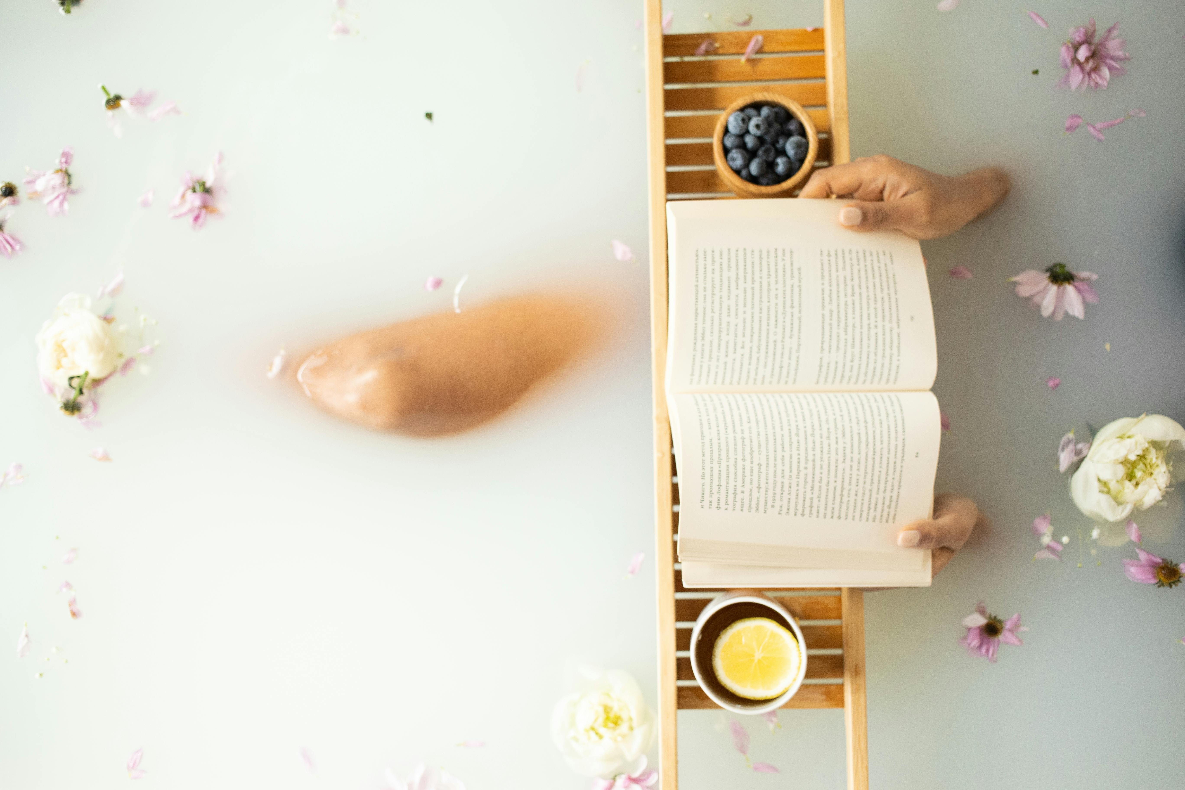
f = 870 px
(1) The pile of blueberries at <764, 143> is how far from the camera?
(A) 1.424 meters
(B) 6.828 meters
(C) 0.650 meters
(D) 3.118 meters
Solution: C
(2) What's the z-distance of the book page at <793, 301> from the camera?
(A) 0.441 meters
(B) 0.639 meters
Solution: B
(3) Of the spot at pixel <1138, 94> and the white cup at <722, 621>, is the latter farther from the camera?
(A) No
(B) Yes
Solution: A
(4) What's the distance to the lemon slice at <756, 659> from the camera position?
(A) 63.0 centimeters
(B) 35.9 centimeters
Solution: A
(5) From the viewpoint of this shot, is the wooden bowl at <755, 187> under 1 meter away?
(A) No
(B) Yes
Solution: B
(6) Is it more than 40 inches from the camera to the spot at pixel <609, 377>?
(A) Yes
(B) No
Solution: B
